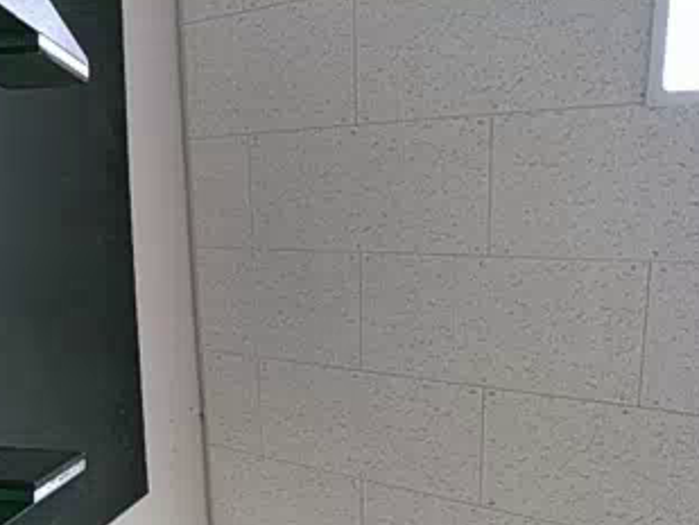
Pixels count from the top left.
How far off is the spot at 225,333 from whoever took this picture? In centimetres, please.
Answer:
~134.8 cm
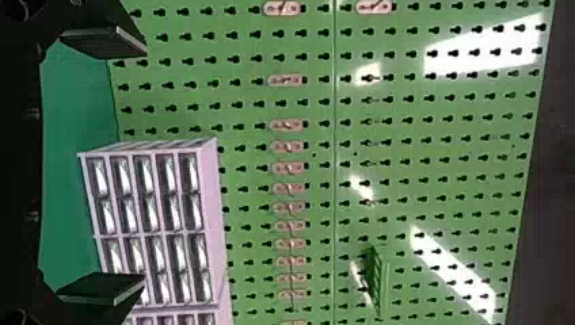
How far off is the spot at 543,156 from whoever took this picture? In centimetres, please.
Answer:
~79.7 cm
